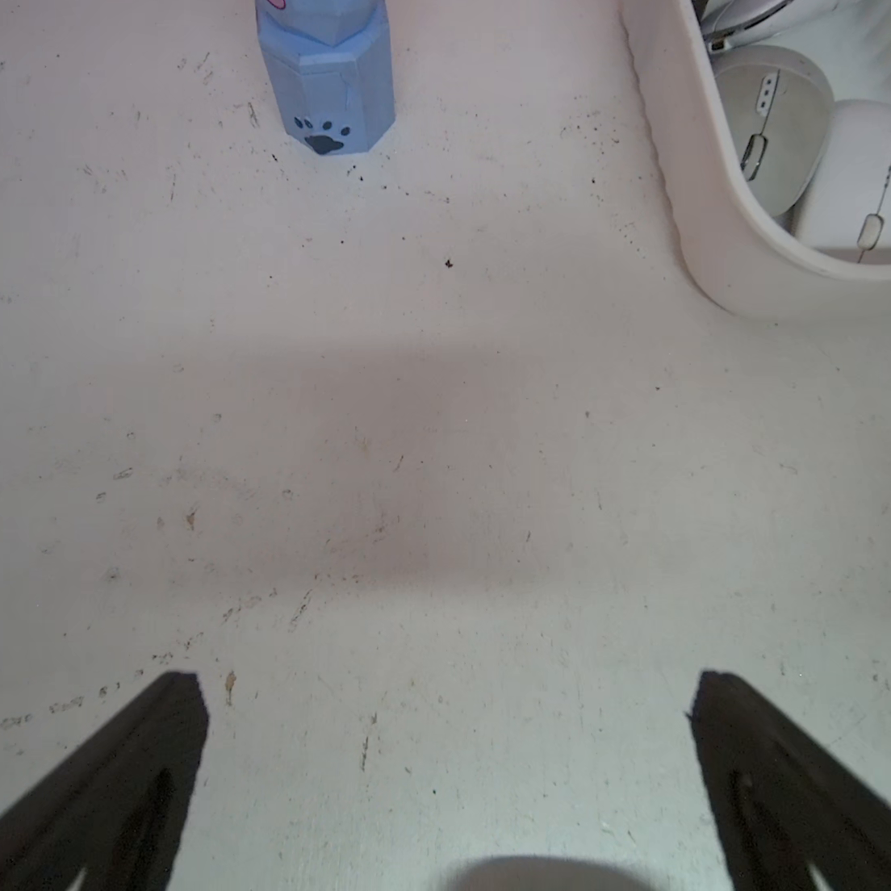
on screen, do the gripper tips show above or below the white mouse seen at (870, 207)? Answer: below
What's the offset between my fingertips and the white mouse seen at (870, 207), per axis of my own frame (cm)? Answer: right 19.7, up 5.0, forward 19.8
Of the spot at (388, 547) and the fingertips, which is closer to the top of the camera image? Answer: the spot at (388, 547)
